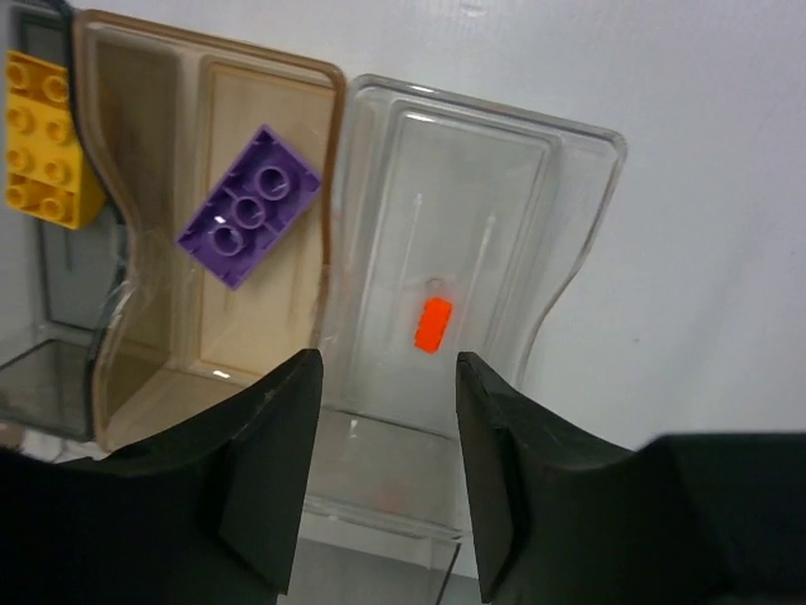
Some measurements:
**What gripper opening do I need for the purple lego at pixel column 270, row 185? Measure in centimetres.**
About 3.1 cm

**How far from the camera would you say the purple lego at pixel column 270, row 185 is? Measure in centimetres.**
About 19.4 cm

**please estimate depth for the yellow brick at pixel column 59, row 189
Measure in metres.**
About 0.205 m

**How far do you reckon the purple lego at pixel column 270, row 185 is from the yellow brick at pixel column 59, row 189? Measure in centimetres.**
About 9.3 cm

